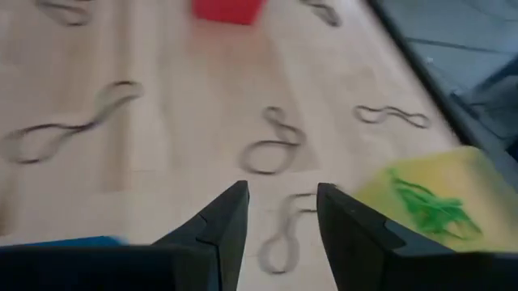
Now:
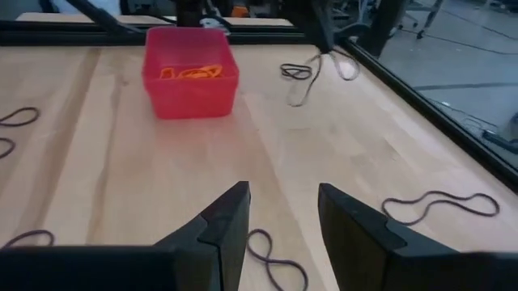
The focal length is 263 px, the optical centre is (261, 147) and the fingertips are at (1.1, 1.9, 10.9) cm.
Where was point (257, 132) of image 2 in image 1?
[275, 44]
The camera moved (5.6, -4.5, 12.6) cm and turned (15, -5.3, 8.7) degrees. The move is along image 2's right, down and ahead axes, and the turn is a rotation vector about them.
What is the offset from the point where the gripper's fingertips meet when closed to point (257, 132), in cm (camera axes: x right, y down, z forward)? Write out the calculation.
Same point in image 1: (275, 44)
Lens distortion: small
Corrected for the turn = (275, 44) rotated by (-15, 5.3, -8.7) degrees = (288, 114)
Shift in x = 288 − 257 = 31 px
Pixels from centre = 288 − 261 = 27 px
Depth = (focal length × move right − pixels from centre × move ahead) ÷ shift = (263 × 5.6 − 27 × 12.6) ÷ 31 = (1472.8 − 340.2) ÷ 31 = 1132.6 ÷ 31 = 36.5 cm
Right of the camera = (x − centre x) × depth ÷ focal length = (257 − 261) × 36.5 ÷ 263 = -0.6 cm
Down from the camera = (y − centre y) × depth ÷ focal length = (132 − 147) × 36.5 ÷ 263 = -2.1 cm
Offset = (right, down, depth) − fingertips = (-0.6, -2.1, 36.5) − (1.1, 1.9, 10.9) = (-1.7, -4.0, 25.6) cm
Is that point where the fingertips would close? no
